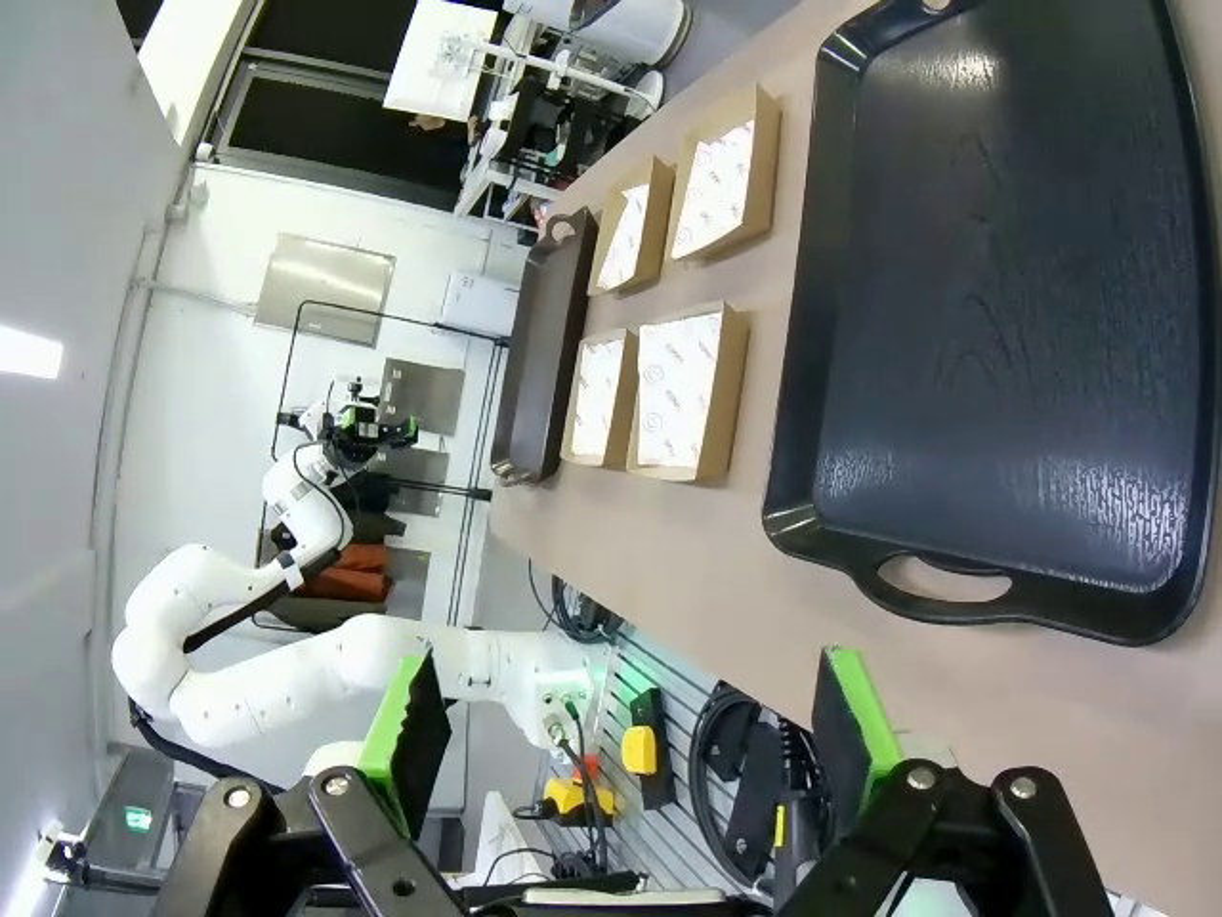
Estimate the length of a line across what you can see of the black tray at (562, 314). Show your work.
Physical size ≈ 40.2 cm
Edge pixels: (519, 482), (569, 217)
Size in pixels = √((569 − 519)² + (482 − 217)²) = 270 px
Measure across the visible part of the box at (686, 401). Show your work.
Physical size ≈ 14.9 cm
Edge pixels: (680, 479), (695, 308)
Size in pixels = √((695 − 680)² + (479 − 308)²) = 172 px
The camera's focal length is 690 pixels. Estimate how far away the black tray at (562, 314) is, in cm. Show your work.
Depth = focal length × physical size / size in pixels = 690 × 40.2 / 270 = 102.7 cm
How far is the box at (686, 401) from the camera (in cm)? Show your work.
Depth = focal length × physical size / size in pixels = 690 × 14.9 / 172 = 59.8 cm
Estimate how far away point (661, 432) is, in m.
0.611
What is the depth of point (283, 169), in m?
3.558
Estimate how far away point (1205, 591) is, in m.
0.200
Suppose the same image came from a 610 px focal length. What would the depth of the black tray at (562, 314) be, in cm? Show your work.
Depth = focal length × physical size / size in pixels = 610 × 40.2 / 270 = 90.8 cm
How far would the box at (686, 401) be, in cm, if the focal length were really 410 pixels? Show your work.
Depth = focal length × physical size / size in pixels = 410 × 14.9 / 172 = 35.5 cm
